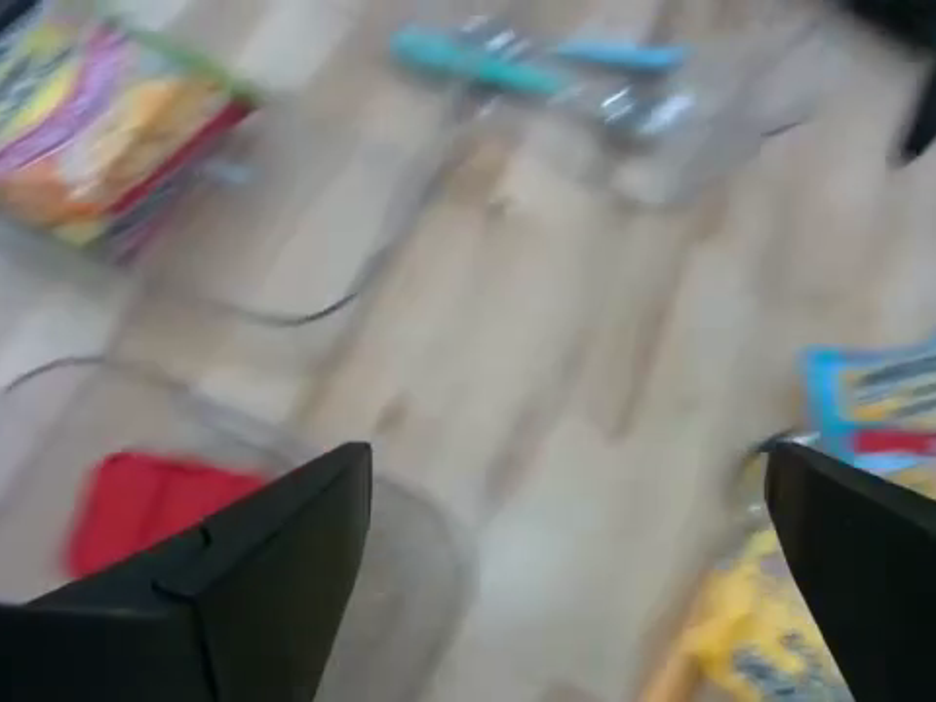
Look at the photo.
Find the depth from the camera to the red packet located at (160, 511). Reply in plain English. The camera's distance to the red packet located at (160, 511) comes out to 22.4 cm.
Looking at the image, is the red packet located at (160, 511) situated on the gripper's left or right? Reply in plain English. With respect to the fingers, the red packet located at (160, 511) is located on the left.
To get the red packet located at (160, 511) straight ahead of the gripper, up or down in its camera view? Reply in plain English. In the wrist camera frame, the gripper points at the red packet located at (160, 511) by going down.
